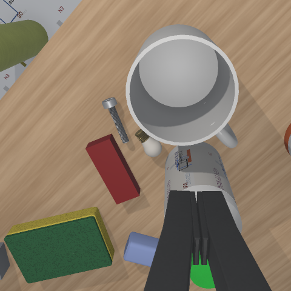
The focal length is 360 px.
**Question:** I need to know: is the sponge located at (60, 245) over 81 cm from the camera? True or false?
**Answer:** False

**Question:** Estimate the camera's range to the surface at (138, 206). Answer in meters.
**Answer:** Around 0.448 m

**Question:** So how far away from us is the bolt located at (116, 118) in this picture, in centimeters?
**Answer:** Around 39.3 cm

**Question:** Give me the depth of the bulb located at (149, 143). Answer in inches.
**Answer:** Around 15.6 in

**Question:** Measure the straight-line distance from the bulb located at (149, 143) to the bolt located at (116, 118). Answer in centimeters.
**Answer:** Around 4.6 cm

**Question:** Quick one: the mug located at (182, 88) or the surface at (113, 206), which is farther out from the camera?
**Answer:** The surface at (113, 206)

